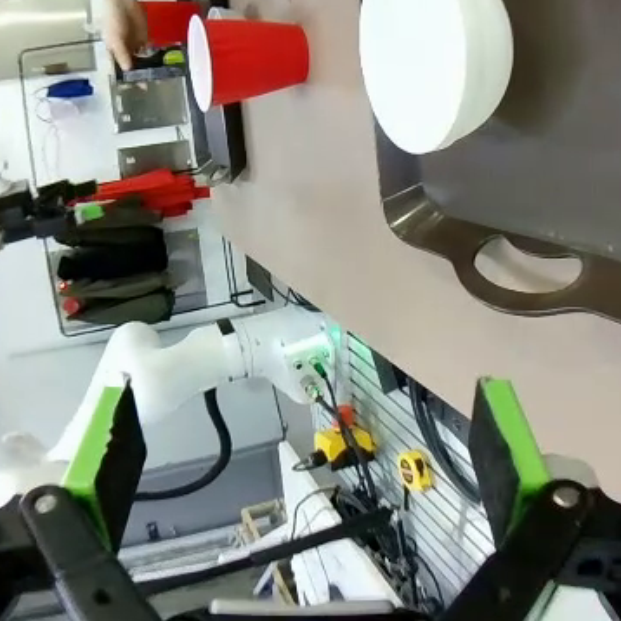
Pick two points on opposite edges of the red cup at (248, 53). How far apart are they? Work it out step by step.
Real size ≈ 7.5 cm
Edge pixels: (248, 21), (248, 98)
Size in pixels = 98 - 21 = 77 px
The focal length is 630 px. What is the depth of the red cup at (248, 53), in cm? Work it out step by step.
Distance = focal length * real size / size in pixels = 630 * 7.5 / 77 = 61.4 cm
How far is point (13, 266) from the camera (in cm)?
404.2
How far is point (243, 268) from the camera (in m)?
4.86
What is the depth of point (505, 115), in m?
0.34
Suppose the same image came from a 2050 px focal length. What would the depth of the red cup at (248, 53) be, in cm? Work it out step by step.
Distance = focal length * real size / size in pixels = 2050 * 7.5 / 77 = 199.7 cm
